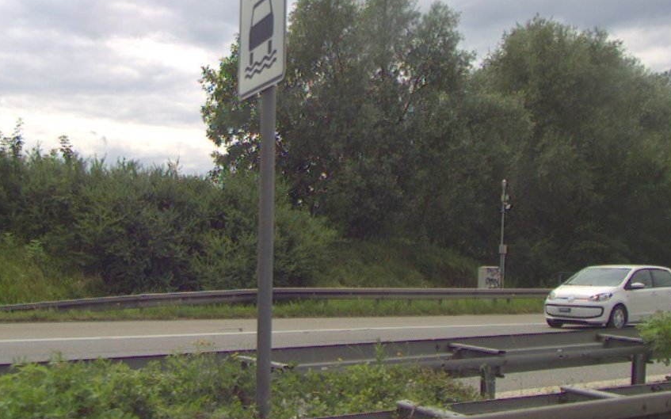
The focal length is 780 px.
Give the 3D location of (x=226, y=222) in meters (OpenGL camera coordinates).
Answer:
(-3.56, -0.42, -25.37)

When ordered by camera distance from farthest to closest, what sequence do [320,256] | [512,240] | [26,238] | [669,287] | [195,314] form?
[512,240], [320,256], [26,238], [669,287], [195,314]

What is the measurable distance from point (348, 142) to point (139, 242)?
47.9 feet

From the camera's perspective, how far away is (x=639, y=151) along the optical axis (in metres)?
40.1

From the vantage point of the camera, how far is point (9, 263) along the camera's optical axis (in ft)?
67.2

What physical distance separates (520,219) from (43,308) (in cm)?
3180

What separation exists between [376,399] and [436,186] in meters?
34.9

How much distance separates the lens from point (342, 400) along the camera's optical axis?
4524 mm

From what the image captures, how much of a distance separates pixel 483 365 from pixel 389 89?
3082 centimetres

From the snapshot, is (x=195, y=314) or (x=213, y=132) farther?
(x=213, y=132)

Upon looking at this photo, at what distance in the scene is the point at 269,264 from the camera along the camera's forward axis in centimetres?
2472

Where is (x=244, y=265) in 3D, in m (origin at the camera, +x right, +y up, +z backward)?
(-2.88, -1.69, -24.49)

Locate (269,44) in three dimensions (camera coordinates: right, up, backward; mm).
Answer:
(-330, 773, -3869)

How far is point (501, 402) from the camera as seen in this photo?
4499 mm

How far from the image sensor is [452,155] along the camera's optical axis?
3464 centimetres

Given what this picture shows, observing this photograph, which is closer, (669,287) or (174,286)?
(669,287)

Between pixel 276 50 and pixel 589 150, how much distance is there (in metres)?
40.7

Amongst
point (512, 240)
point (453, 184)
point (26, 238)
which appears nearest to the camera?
point (26, 238)

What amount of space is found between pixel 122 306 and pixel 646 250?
116 ft

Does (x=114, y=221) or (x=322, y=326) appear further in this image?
(x=114, y=221)

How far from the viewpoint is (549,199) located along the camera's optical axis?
1685 inches

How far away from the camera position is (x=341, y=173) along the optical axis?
33.6 m

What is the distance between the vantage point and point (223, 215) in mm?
26116
